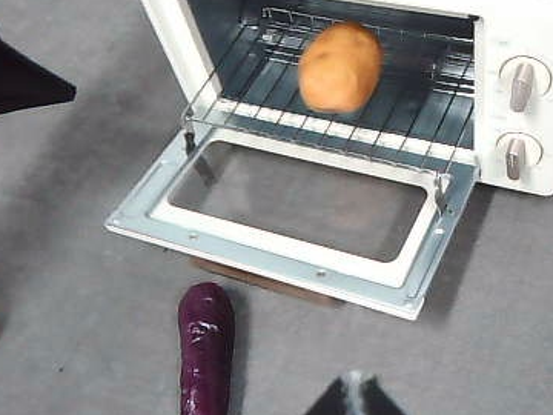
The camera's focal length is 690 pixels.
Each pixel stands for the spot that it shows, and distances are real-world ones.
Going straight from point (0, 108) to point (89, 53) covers 317 millimetres.
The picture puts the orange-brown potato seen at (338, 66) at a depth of 564 millimetres.
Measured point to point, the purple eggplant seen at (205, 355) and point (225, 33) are 310 millimetres apart.
